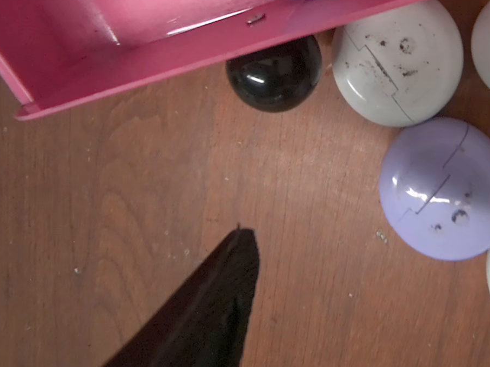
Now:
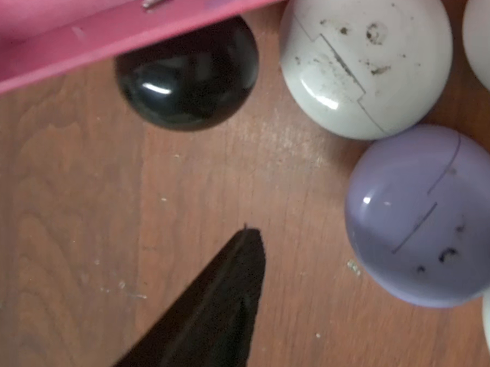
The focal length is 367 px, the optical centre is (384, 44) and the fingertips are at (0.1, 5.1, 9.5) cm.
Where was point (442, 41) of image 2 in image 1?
[456, 53]
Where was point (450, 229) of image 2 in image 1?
[460, 195]
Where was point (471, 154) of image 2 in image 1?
[477, 139]
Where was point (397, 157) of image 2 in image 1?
[420, 141]
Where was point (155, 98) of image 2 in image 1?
[255, 85]
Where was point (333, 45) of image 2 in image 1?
[374, 54]
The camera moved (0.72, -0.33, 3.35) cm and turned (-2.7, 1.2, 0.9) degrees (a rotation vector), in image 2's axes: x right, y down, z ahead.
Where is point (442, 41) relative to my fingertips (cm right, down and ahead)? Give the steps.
Same point in image 1: (456, 53)
Lens distortion: small
With the camera's turn undone = (456, 53) rotated by (2.7, -1.2, -0.9) degrees = (448, 35)
Shift in x = 448 - 442 = 6 px, too small to triangulate
Estimated depth ~ 9.4 cm
Right of the camera = (x - centre x) * depth / focal length = (442 - 384) * 9.4 / 367 = 1.5 cm
Down from the camera = (y - centre y) * depth / focal length = (41 - 44) * 9.4 / 367 = -0.1 cm
From the fingertips = (right, down, depth) - fingertips = (1.5, -0.1, 9.4) - (0.1, 5.1, 9.5) = (1.4, -5.2, -0.1) cm
Between the fingers? no
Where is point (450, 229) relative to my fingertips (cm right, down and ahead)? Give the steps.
Same point in image 1: (460, 195)
Lens distortion: small
With the camera's turn undone = (460, 195) rotated by (2.7, -1.2, -0.9) degrees = (453, 173)
Shift in y = 173 - 229 = -56 px
Pixels from centre = 173 - 44 = 129 px
Depth = (focal length * move down - pixels from centre * move ahead) / shift = (367 * (-0.33) - 129 * 3.35) / (-56) = (-121.11 - 432.15) / (-56) = -553.26 / (-56) = 9.9 cm
Right of the camera ~ 1.8 cm
Down from the camera ~ 4.7 cm
From the fingertips = (right, down, depth) - fingertips = (1.8, 4.7, 9.9) - (0.1, 5.1, 9.5) = (1.7, -0.4, 0.4) cm
Between the fingers? maybe
